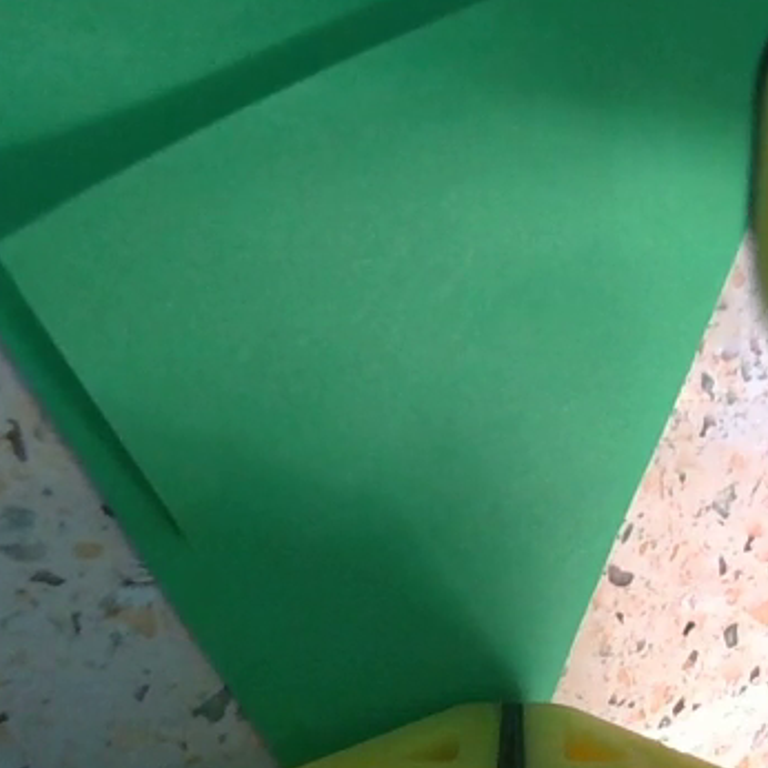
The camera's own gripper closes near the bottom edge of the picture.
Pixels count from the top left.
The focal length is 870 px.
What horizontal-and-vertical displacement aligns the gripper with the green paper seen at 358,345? 14 mm left and 44 mm up should do it.
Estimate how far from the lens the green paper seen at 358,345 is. About 76 mm.
